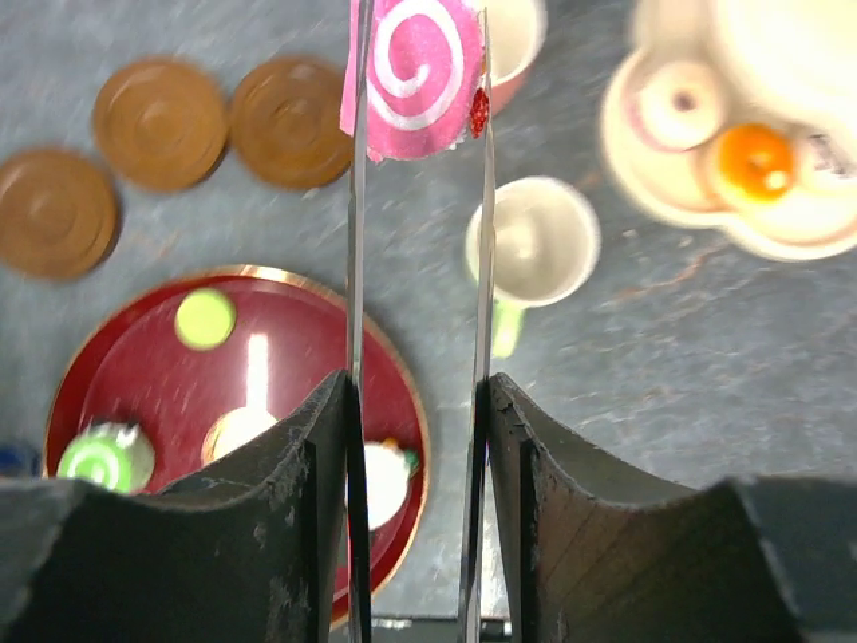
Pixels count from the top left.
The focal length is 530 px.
estimated 3D distance, the pink swirl roll near [423, 70] to the red plate near [131, 371] (cm): 39
the orange pastry near [751, 157] width (real) (cm): 7
the red plate vs the pink swirl roll nearer camera: pink swirl roll
